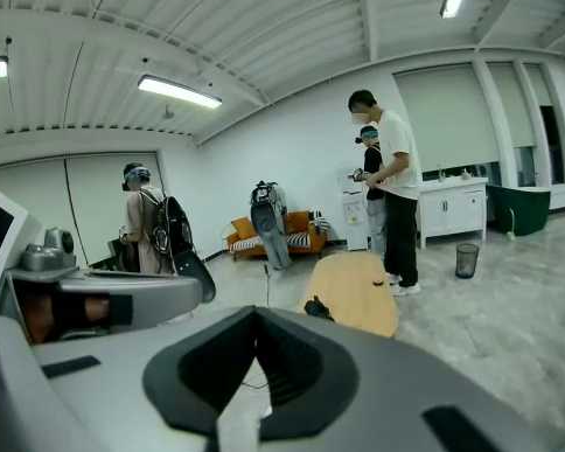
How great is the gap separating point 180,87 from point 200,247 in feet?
9.382

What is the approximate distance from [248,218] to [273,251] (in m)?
1.317

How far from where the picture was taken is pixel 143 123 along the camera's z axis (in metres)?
2.138

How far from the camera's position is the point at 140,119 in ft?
6.631

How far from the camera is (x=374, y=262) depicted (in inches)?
47.74

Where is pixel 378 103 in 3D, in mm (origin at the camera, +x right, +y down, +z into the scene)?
(1481, -1802, 2204)

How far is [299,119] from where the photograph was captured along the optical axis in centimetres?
268.8

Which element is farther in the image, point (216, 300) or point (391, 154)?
point (216, 300)

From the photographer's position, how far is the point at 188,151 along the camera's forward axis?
330.1 cm

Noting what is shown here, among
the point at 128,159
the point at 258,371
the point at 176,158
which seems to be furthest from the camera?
the point at 176,158

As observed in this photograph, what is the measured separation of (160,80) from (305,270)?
275.4 cm

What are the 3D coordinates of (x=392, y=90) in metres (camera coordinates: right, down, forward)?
(1.696, -1.981, 2.073)

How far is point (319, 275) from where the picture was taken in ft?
4.016

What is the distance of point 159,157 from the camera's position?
2782 mm

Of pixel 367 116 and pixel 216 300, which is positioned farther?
pixel 216 300

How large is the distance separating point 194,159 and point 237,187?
122.2 cm

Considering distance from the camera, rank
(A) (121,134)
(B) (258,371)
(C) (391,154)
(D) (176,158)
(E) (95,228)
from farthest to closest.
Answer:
(D) (176,158)
(A) (121,134)
(E) (95,228)
(C) (391,154)
(B) (258,371)

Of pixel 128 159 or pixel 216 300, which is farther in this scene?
pixel 128 159

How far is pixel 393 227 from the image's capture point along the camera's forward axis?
1334 mm

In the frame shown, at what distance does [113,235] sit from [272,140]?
3.117 metres

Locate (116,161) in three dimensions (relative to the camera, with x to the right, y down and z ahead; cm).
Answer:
(-275.3, -110.4, 209.6)

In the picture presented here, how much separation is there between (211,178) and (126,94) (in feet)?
7.666

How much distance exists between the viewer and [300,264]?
98.10 inches
